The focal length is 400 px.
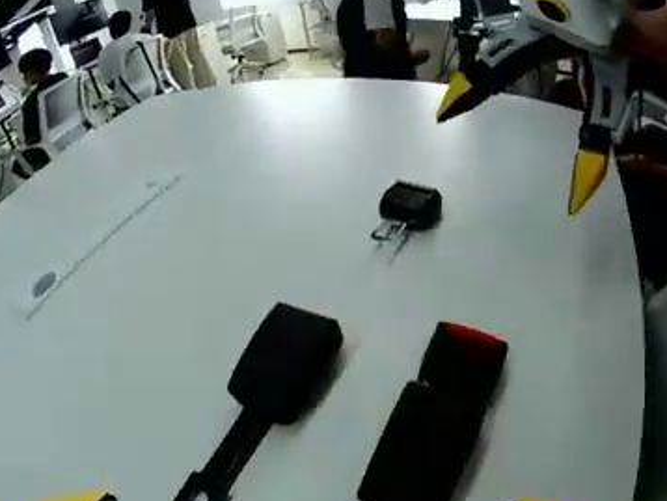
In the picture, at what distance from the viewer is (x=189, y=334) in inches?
11.40

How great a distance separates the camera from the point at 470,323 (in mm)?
271

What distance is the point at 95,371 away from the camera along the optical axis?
268 millimetres

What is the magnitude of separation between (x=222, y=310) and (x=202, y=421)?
0.326 feet

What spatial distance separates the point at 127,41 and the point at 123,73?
0.250 m

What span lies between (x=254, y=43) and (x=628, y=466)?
456.0 centimetres

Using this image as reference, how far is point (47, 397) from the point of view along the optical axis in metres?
0.250

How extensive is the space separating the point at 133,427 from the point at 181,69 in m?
3.580

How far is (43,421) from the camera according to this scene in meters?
0.232

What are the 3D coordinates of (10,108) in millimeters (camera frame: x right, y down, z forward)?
(-2281, -1162, 2028)

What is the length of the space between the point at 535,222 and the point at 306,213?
0.230m

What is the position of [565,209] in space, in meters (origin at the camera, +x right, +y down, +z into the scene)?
(0.247, -0.052, 0.370)

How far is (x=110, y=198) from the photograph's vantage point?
50.6 cm

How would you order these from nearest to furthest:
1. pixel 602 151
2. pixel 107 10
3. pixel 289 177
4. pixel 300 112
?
pixel 602 151, pixel 289 177, pixel 300 112, pixel 107 10

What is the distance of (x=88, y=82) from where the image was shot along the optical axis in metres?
2.024

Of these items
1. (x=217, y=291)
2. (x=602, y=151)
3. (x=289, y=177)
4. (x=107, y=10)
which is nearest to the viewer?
(x=602, y=151)

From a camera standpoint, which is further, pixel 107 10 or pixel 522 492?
pixel 107 10

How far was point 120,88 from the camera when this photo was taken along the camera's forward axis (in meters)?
2.327

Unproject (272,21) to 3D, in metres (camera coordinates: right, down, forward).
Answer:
(-0.625, -2.648, 3.936)

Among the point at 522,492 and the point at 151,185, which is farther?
the point at 151,185

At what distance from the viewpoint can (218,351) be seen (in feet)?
0.899

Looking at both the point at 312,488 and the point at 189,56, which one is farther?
the point at 189,56

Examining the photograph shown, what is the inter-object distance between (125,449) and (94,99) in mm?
2593
